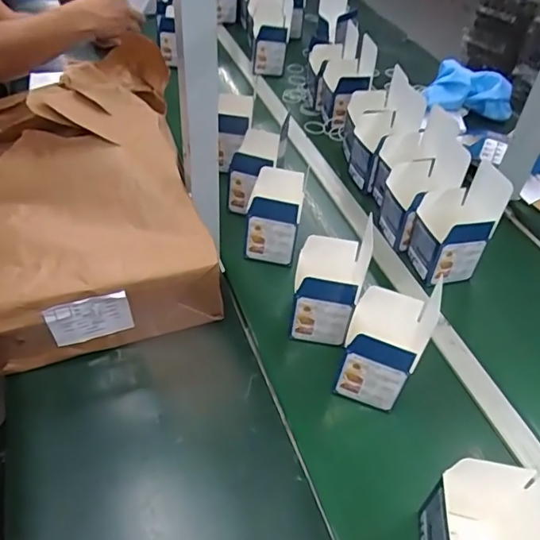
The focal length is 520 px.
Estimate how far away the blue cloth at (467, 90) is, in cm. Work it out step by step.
Endpoints: (422, 91), (512, 111)
Actual size ≈ 20.6 cm
Size in the image = sqrt((512 - 422)^2 + (111 - 91)^2) = 92 px
Depth = focal length * actual size / size in the image = 520 * 20.6 / 92 = 116.4 cm
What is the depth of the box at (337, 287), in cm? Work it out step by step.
Endpoints: (369, 215), (343, 342)
Actual size ≈ 18.0 cm
Size in the image = sqrt((369 - 343)^2 + (342 - 215)^2) = 130 px
Depth = focal length * actual size / size in the image = 520 * 18.0 / 130 = 72.0 cm
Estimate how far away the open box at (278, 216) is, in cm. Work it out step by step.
Endpoints: (281, 168), (264, 262)
Actual size ≈ 15.3 cm
Size in the image = sqrt((281 - 264)^2 + (262 - 168)^2) = 96 px
Depth = focal length * actual size / size in the image = 520 * 15.3 / 96 = 82.9 cm
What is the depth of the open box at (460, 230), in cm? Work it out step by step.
Endpoints: (489, 162), (425, 285)
Actual size ≈ 21.4 cm
Size in the image = sqrt((489 - 425)^2 + (285 - 162)^2) = 139 px
Depth = focal length * actual size / size in the image = 520 * 21.4 / 139 = 80.1 cm
